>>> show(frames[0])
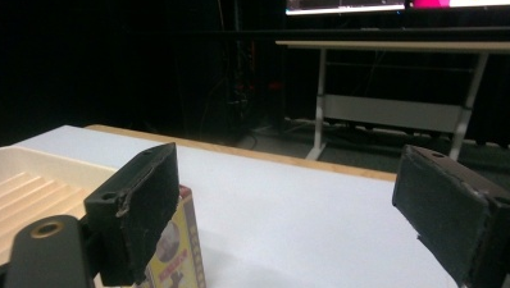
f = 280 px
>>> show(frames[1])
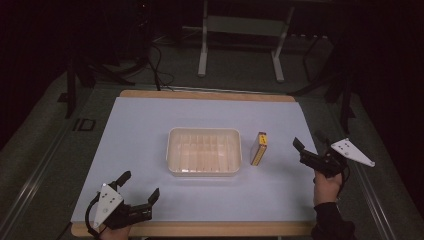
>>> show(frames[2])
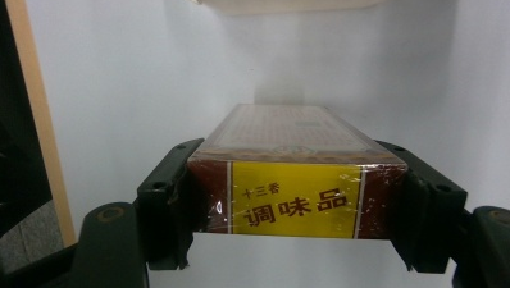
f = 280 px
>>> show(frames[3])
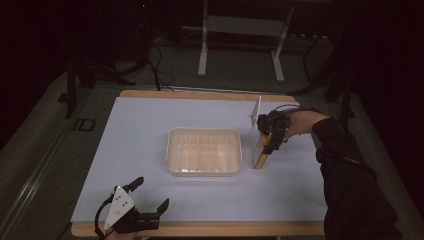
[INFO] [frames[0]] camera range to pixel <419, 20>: 1.74m
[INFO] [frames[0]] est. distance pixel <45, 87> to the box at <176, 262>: 1.33m
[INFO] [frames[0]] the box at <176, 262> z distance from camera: 0.21m
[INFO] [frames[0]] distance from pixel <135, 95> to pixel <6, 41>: 0.64m
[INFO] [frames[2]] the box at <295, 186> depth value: 0.08m
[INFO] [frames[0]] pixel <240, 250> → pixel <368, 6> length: 1.99m
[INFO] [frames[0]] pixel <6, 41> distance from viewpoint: 1.05m
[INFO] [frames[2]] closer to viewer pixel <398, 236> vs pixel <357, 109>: Pixel <398, 236>
